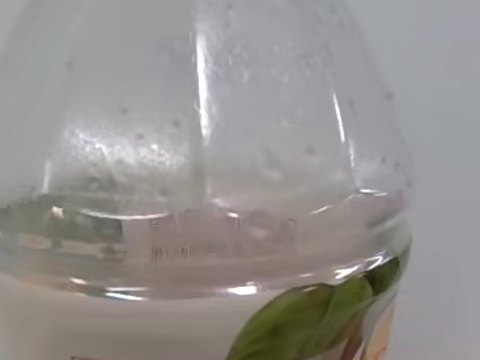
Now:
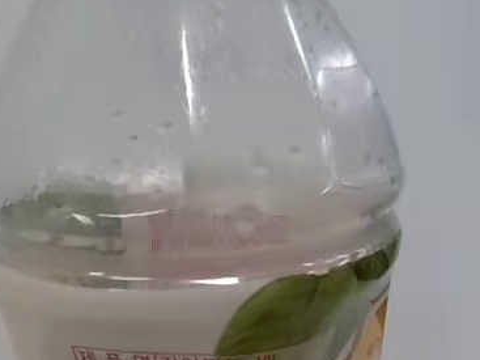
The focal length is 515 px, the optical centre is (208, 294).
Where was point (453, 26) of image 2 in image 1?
out of view
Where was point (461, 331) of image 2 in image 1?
out of view
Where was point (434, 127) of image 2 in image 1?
out of view
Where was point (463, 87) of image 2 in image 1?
out of view
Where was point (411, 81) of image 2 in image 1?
out of view
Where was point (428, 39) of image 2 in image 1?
out of view
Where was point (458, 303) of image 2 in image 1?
out of view
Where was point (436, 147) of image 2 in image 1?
out of view
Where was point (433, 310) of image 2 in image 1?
out of view
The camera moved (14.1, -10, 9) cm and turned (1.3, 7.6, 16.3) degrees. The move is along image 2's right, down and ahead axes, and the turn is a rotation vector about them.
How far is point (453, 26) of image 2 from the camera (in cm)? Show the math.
Same point in image 1: out of view, so can't triangulate
Depth by eye ~ 32.4 cm
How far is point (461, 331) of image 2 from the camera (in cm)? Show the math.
Same point in image 1: out of view, so can't triangulate
Depth by eye ~ 38.6 cm
